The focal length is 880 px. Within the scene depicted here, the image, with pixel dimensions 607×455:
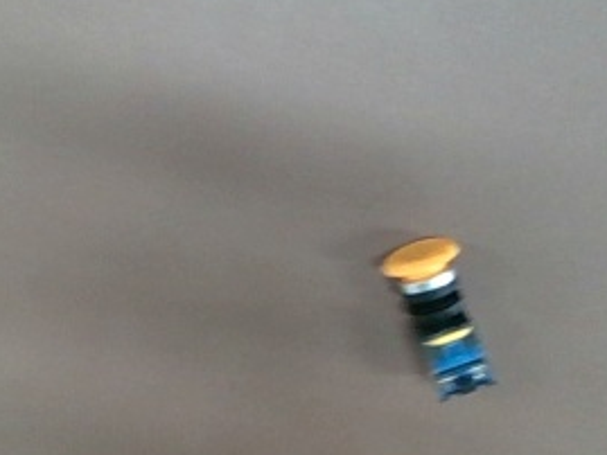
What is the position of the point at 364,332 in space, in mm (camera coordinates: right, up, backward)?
(33, -58, -486)

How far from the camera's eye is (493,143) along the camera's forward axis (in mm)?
464

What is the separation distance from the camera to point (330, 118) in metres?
0.456

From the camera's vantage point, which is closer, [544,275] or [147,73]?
[147,73]

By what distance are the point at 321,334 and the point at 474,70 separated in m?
0.160

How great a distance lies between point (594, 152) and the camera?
0.468 meters

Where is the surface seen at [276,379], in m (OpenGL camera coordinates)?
(-0.016, -0.086, -0.490)

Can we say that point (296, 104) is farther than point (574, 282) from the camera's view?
No

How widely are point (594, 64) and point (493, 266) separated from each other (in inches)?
4.50

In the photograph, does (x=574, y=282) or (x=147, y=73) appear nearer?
(x=147, y=73)

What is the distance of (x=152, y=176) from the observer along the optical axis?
458mm

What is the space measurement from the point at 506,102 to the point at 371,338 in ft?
0.472

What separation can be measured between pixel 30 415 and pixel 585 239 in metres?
0.322

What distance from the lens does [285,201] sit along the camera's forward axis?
46.6cm

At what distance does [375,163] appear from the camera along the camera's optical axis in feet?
1.520

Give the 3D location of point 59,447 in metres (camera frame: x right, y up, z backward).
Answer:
(-0.142, -0.128, -0.492)

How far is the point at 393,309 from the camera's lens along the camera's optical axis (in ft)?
1.588

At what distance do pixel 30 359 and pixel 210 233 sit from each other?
0.416ft

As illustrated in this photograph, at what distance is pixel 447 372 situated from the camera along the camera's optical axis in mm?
463

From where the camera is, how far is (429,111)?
45.8 cm
